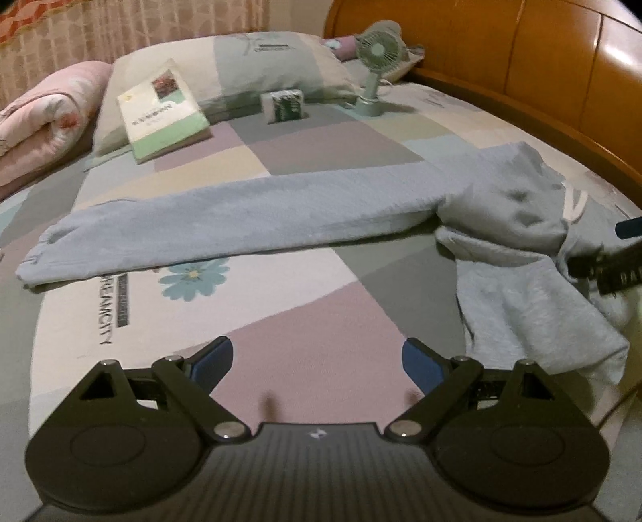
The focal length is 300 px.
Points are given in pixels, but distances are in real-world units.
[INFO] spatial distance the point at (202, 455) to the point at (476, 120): 33.0in
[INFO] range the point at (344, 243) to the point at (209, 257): 5.4in
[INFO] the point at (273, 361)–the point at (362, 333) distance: 2.8in
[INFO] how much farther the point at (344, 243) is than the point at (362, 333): 2.9in
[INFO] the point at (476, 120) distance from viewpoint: 24.6in
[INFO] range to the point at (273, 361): 8.3in
